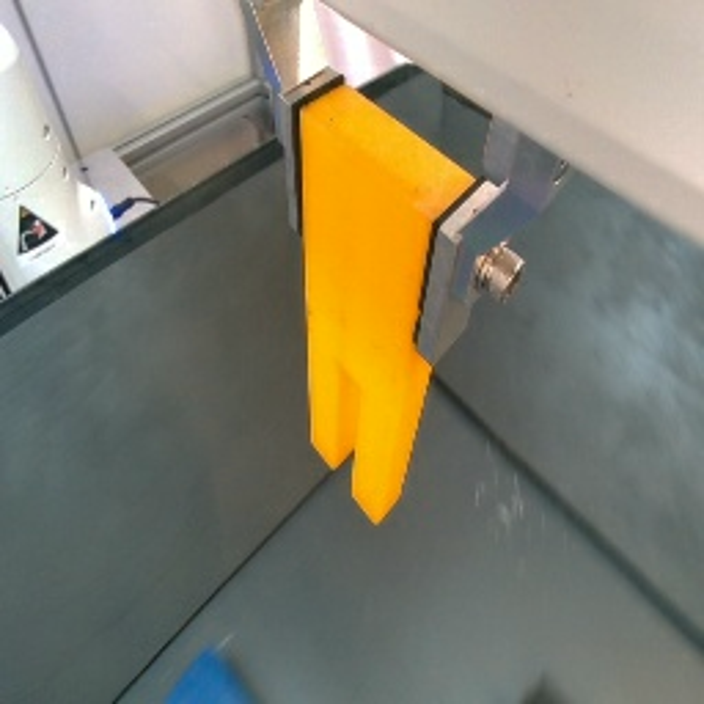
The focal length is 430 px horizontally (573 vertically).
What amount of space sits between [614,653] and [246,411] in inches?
13.01

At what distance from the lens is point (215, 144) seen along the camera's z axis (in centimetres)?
80.5

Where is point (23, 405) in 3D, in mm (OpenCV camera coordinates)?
(-215, 25, 286)

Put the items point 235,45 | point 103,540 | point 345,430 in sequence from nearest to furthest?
point 345,430 → point 103,540 → point 235,45

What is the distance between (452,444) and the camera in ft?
1.409

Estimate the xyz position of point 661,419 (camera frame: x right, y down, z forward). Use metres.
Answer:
(0.264, 0.040, 0.354)

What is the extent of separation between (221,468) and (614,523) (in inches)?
13.22

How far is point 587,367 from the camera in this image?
0.384 m

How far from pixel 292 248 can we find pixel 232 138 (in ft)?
1.737

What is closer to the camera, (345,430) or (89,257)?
(345,430)

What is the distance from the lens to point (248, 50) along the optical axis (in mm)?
863

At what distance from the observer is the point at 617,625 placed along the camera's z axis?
1.140 ft

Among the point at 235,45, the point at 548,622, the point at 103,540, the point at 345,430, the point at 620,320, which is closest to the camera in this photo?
the point at 345,430

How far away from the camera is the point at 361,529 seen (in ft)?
1.270

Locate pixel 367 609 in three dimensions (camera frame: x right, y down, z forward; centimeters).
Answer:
(1.9, 15.8, 35.5)

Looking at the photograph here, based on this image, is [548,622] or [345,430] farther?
[548,622]

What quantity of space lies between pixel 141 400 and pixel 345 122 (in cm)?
26.1

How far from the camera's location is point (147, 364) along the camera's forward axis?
0.325m

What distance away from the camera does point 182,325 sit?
33.9 cm

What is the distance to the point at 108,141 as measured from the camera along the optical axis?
0.776m

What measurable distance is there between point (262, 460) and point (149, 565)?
0.104 metres

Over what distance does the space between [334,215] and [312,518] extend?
0.291 metres

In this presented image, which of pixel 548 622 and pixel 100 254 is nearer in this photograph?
pixel 100 254
